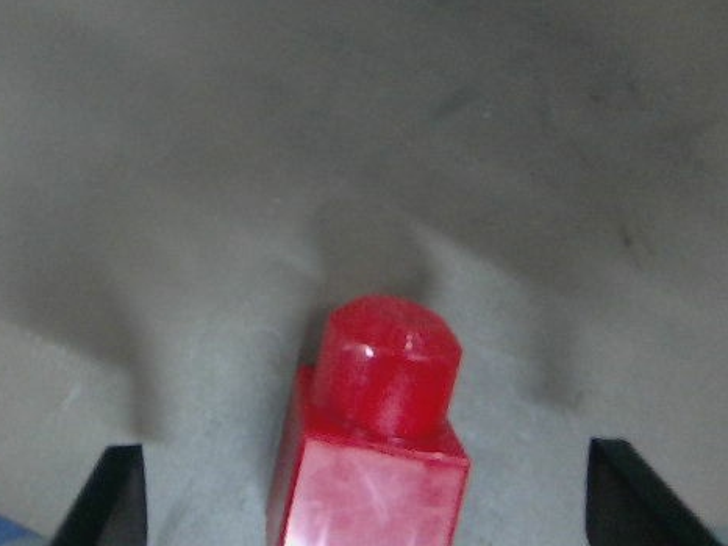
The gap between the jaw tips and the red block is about 3 cm.
